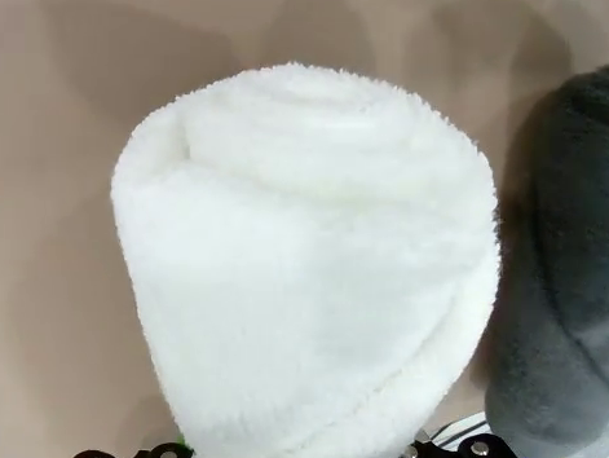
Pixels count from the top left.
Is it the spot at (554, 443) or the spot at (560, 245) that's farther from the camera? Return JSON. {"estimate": "spot at (554, 443)"}
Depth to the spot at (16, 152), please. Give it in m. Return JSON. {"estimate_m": 0.131}
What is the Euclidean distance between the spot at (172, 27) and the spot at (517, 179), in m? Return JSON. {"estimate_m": 0.158}
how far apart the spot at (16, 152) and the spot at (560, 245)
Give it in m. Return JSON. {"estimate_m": 0.198}
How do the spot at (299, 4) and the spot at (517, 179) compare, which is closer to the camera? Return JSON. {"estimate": "spot at (299, 4)"}
